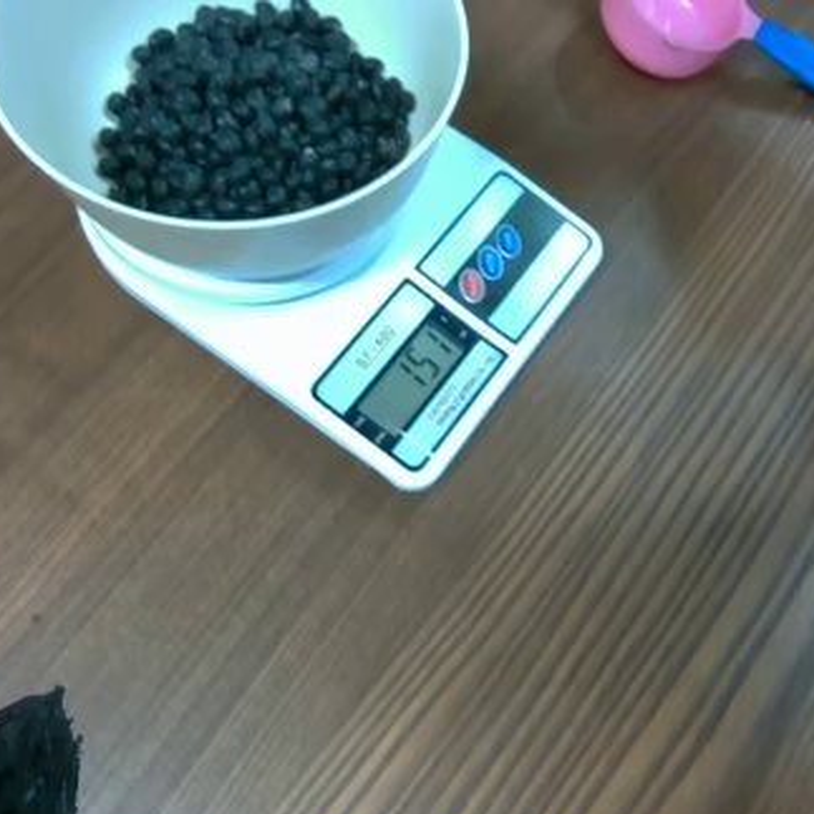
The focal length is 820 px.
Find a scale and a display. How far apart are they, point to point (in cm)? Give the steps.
Scale: at (389, 341), depth ≈ 34.0 cm
Display: at (407, 386), depth ≈ 33.7 cm
Offset in the image plane ≈ 2.1 cm
Depth offset = 34.0 - 33.7 = 0.3 cm
Distance = sqrt(offset in the image plane^2 + depth offset^2) = sqrt(2.1^2 + 0.3^2) = 2.1 cm
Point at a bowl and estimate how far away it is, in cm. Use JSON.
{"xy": [54, 46], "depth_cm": 30.5}
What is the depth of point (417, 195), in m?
0.361
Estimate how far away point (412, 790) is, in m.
0.307
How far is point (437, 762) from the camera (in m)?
0.311
